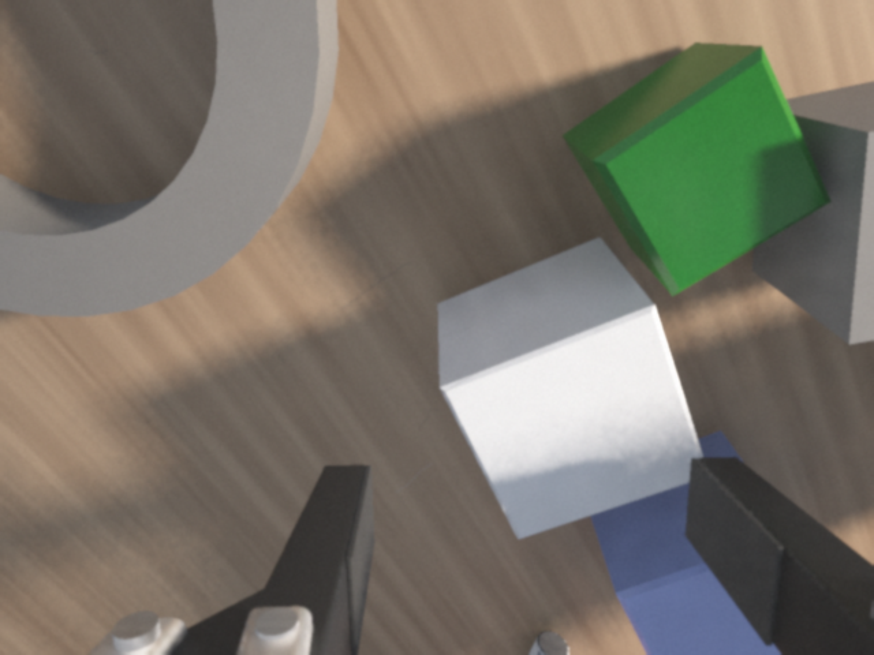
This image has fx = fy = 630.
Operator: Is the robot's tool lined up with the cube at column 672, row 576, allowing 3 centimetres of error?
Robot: Nope.
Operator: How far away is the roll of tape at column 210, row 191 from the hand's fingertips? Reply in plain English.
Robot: roughly 8.2 centimetres
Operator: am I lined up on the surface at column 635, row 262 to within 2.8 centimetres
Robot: Nope.
